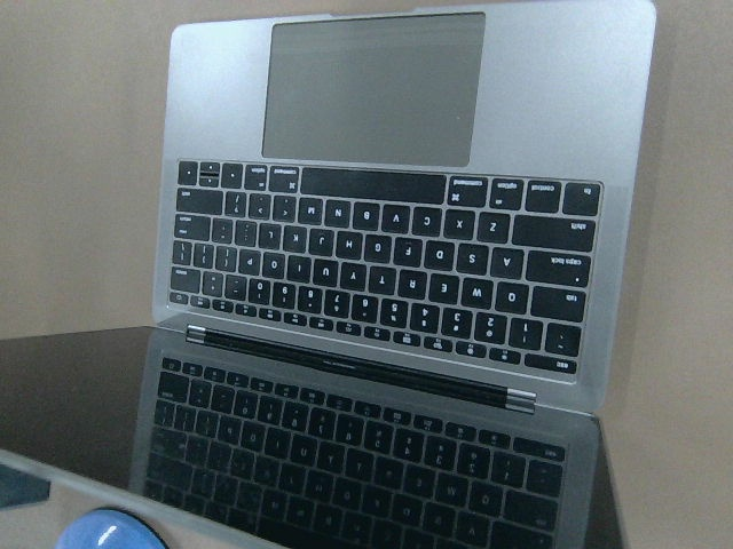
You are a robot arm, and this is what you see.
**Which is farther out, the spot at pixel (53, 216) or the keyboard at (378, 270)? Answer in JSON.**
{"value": "spot at pixel (53, 216)"}

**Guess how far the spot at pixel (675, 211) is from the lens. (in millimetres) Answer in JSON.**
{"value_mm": 265}

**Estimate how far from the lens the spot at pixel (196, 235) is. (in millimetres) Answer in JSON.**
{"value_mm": 368}

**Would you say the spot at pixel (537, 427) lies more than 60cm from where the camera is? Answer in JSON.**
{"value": false}

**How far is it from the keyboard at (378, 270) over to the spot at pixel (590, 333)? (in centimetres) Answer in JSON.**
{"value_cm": 12.1}

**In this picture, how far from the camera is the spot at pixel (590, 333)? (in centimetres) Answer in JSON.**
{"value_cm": 27.5}

